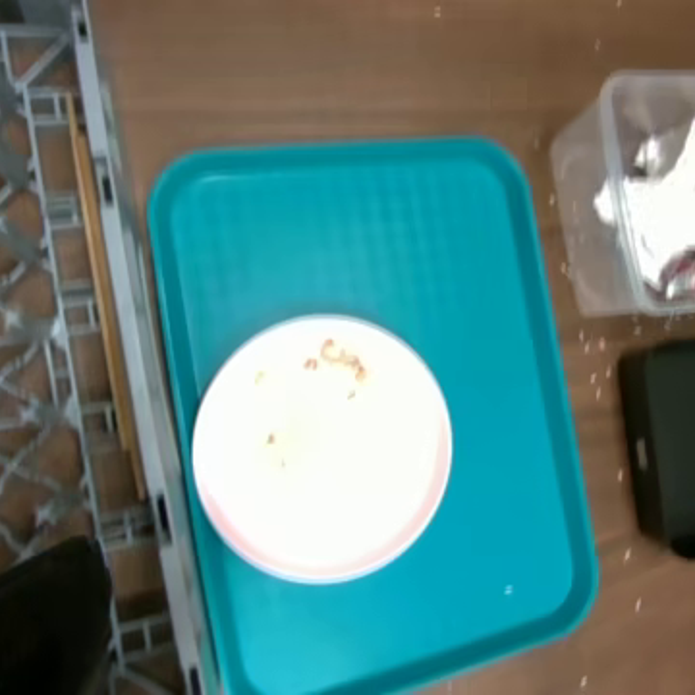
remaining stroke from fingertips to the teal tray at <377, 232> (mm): 419
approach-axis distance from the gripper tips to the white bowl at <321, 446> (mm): 311
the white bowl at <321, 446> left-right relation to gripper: left
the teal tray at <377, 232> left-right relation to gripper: left
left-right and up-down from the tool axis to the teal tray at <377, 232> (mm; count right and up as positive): -27, -65
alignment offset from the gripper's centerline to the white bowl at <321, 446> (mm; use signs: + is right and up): -66, -195
